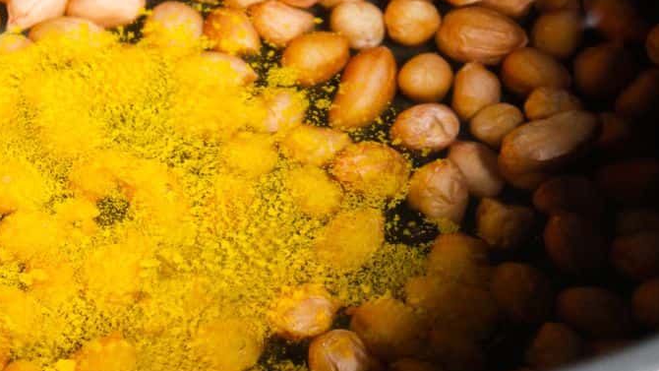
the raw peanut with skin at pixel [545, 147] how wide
0.8 centimetres
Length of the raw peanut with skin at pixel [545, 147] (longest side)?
1.7 centimetres
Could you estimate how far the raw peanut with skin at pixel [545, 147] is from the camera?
38.1 centimetres
